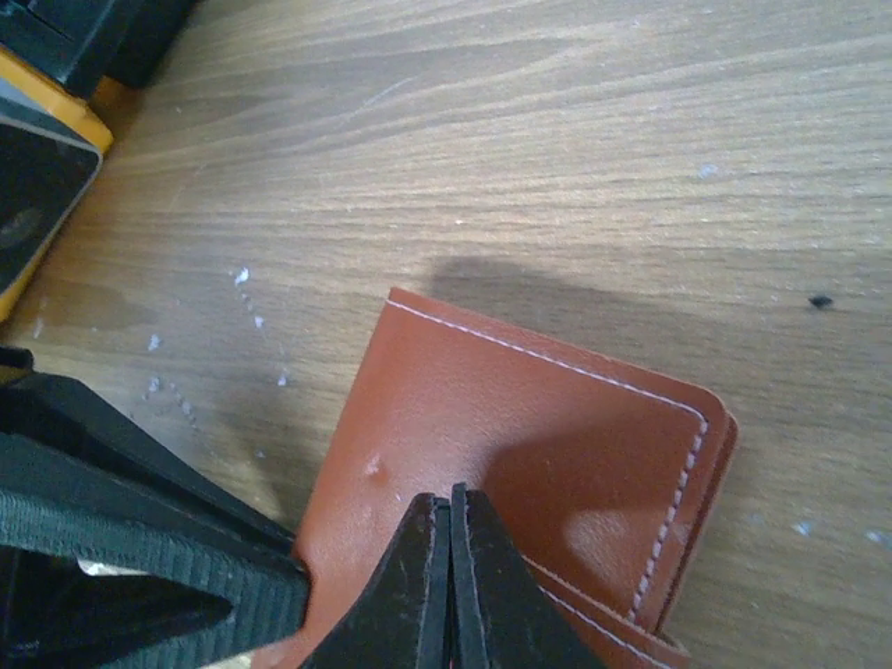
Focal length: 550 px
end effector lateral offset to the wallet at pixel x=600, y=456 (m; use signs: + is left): -0.025
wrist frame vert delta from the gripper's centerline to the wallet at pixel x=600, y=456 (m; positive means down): -0.013
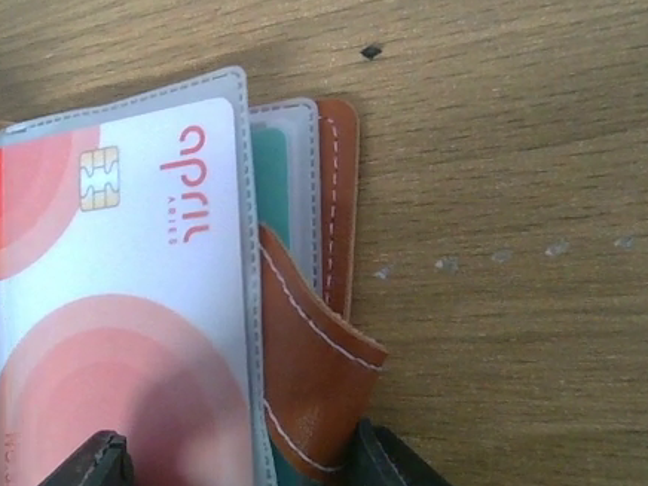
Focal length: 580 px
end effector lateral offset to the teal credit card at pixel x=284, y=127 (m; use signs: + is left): -0.008
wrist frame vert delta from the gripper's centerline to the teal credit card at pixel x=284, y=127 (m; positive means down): -0.048
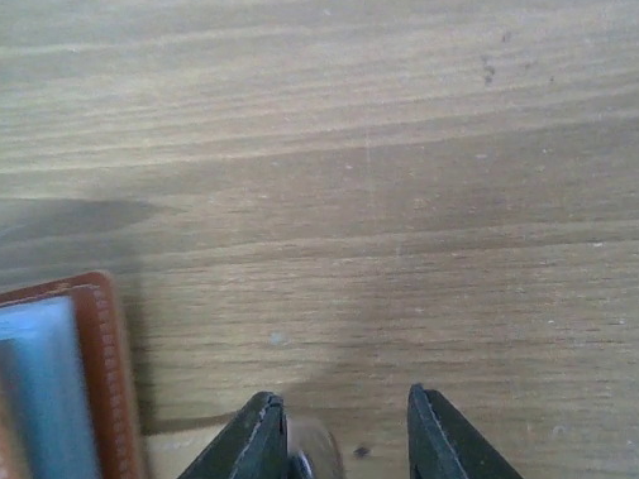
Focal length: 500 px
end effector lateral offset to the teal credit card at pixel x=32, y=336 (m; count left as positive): 0.062
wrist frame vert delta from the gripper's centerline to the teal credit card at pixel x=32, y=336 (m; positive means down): -0.014
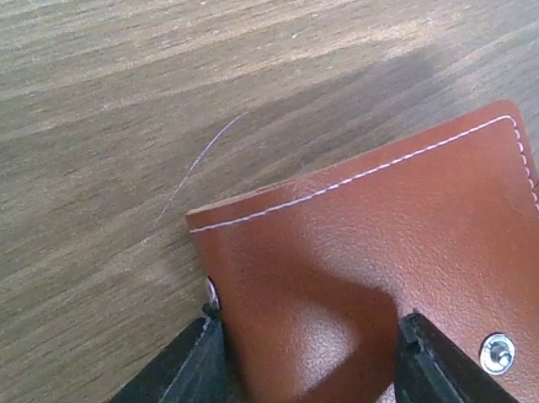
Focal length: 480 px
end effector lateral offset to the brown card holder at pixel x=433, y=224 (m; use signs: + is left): -0.025
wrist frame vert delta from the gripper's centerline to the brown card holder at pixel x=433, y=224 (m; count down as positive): -0.021
